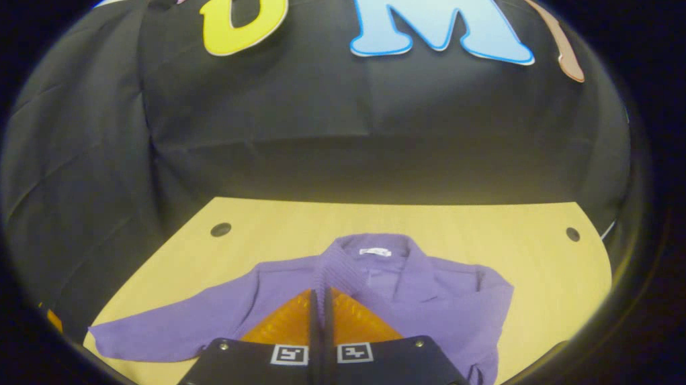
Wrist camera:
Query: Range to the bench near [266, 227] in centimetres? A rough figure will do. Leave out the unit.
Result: 44
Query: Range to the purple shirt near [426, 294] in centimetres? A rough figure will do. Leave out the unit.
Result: 26
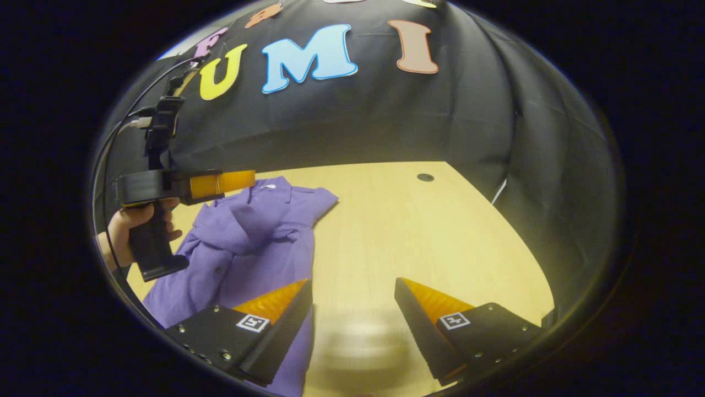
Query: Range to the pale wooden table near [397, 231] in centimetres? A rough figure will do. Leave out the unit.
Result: 31
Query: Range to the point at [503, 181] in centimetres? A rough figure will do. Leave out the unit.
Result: 53
